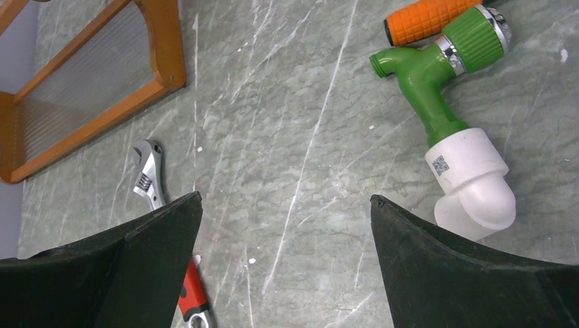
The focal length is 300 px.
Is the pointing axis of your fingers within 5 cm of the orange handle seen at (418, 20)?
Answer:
No
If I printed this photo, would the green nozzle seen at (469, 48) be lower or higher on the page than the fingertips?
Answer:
Higher
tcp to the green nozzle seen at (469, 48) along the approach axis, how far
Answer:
9.3 cm
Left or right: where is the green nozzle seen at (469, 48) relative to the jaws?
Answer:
Right
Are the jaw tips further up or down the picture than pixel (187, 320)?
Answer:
Up
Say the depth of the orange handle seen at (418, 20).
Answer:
21.2 cm
